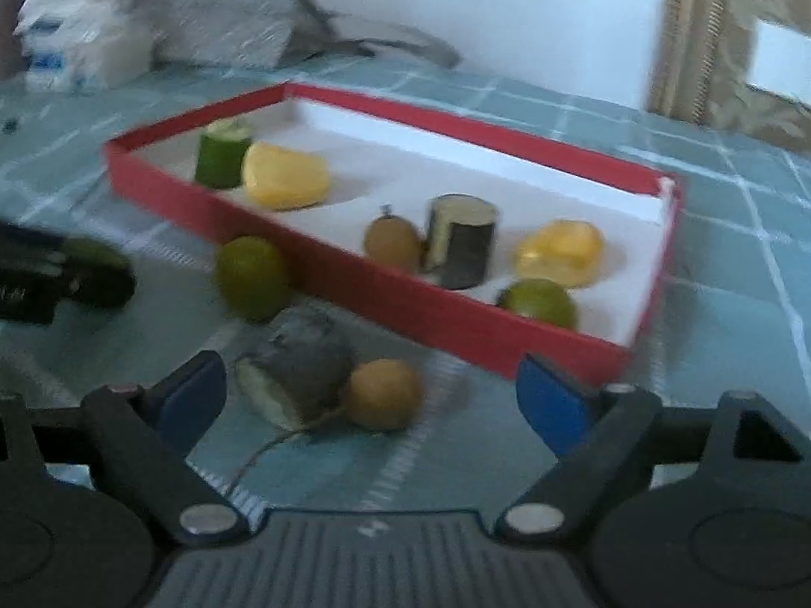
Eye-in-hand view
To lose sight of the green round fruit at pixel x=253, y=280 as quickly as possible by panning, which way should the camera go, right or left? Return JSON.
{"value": "right"}
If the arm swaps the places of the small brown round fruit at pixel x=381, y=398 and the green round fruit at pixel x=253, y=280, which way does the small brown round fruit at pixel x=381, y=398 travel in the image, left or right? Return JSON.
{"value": "left"}
